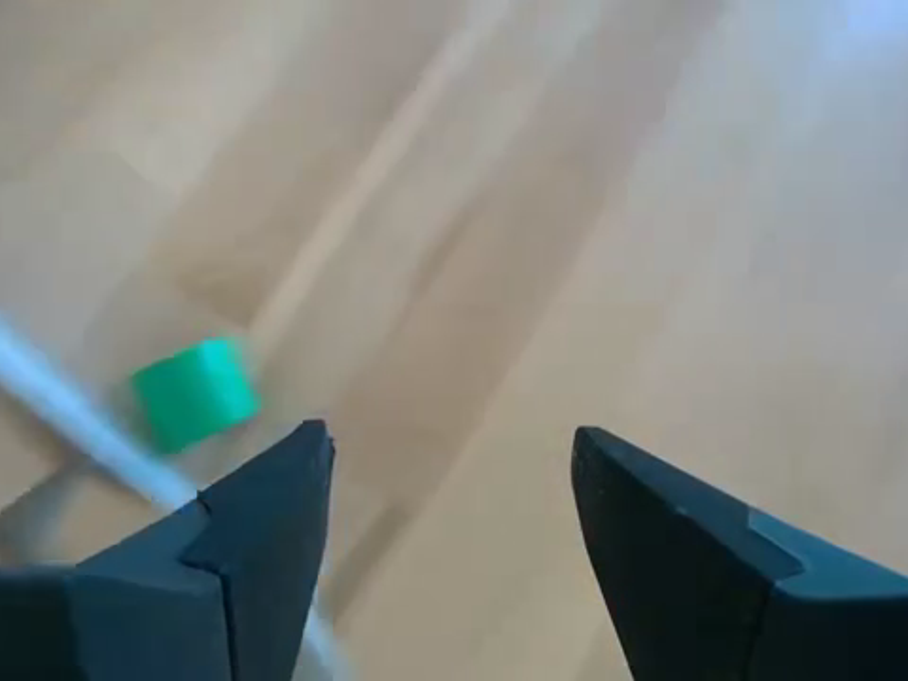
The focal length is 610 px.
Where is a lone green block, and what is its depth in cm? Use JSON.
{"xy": [195, 394], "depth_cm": 21.4}
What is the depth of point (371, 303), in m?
0.24
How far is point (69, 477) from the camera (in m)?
0.21
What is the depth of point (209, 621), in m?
0.06
